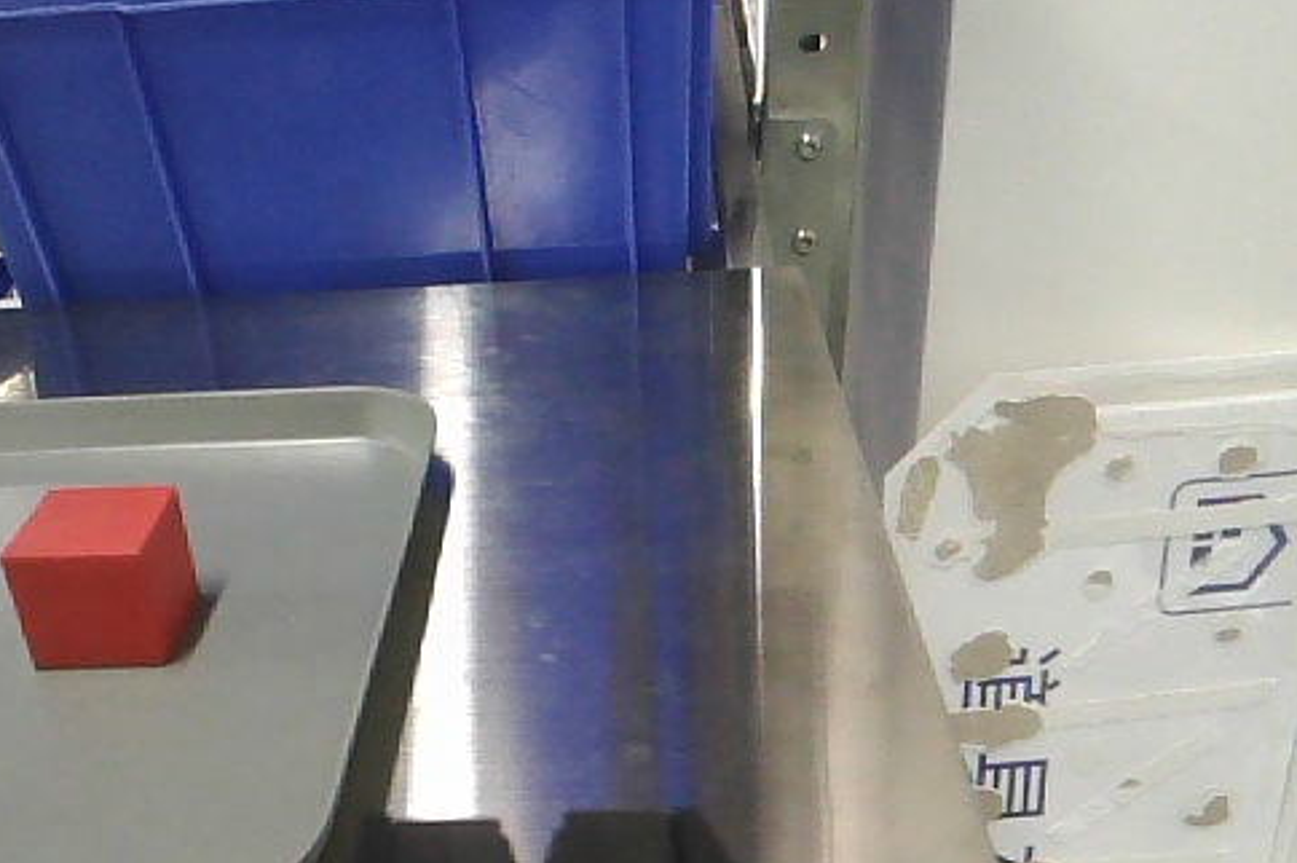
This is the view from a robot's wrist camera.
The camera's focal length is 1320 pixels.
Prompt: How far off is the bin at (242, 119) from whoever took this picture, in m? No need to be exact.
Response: Approx. 0.55 m

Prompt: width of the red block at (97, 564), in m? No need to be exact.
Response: Approx. 0.05 m

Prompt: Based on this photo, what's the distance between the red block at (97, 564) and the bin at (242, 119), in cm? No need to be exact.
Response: Approx. 29 cm

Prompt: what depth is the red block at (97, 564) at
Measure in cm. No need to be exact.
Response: Approx. 33 cm

